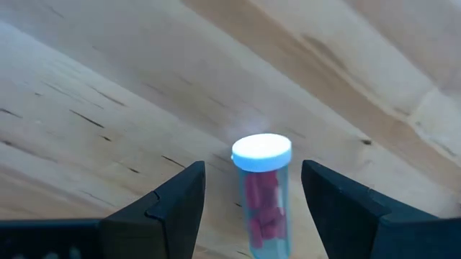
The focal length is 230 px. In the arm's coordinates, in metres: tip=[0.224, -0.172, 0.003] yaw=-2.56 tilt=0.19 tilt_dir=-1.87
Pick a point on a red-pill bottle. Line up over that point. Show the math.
Red-pill bottle: at (261, 151)
Going straight down, the gripper lands at: (257, 168)
Gap right in the image ≈ 0.003 m
Gap up in the image ≈ 0.008 m
Image right, in the arm's axes = (cos(yaw), sin(yaw)) = (cos(-2.56), sin(-2.56)) = (-0.836, -0.549)
Image up, in the arm's axes = (-sin(yaw), cos(yaw)) = (0.549, -0.836)
Move = gap right × image right + gap up × image up = 0.003 × (-0.836, -0.549) + 0.008 × (0.549, -0.836) = (0.002, -0.008) m
Goal = tip + move = (0.224, -0.172) + (0.002, -0.008) = (0.226, -0.180) m
Length of the move = √(0.002² + (-0.008)²) = 0.008 m
Lined up before moving (within 0.02 m)? 0.008 < 0.02, so yes
